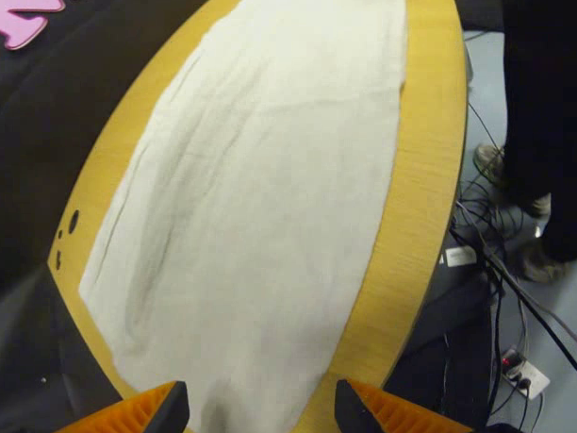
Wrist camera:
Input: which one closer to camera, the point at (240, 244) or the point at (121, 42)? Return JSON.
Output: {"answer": "point at (240, 244)"}
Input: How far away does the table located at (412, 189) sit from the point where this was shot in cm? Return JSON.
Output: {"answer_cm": 16.9}
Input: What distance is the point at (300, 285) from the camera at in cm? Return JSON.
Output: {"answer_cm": 18.5}
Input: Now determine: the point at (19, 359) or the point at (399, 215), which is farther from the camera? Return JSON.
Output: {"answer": "point at (19, 359)"}
